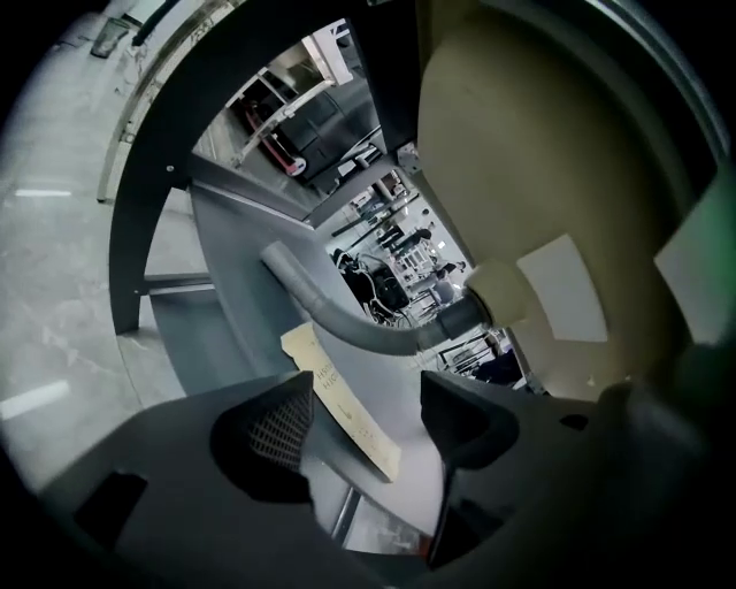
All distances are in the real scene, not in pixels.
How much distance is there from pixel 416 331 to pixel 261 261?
0.20 m

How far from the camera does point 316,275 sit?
0.30m

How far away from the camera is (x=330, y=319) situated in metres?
0.19

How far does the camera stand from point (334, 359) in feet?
0.64

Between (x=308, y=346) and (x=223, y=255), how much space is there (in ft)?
0.41

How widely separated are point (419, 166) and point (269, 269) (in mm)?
368

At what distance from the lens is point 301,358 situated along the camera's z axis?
154 mm

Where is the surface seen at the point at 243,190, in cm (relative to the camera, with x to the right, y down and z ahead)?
(-18.9, -15.4, 20.8)

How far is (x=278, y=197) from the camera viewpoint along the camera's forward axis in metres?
0.28

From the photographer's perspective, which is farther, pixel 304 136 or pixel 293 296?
pixel 304 136

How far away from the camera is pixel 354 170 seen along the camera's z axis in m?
1.11

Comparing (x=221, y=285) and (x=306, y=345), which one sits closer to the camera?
(x=221, y=285)

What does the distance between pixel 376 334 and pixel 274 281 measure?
0.13 m

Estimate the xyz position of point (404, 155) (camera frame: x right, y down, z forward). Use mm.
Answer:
(79, -295, 316)

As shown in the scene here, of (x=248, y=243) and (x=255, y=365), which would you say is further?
(x=248, y=243)

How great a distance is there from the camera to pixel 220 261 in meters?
0.13

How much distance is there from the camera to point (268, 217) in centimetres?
25.1

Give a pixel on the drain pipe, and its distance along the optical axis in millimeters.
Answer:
(334, 312), 188 millimeters
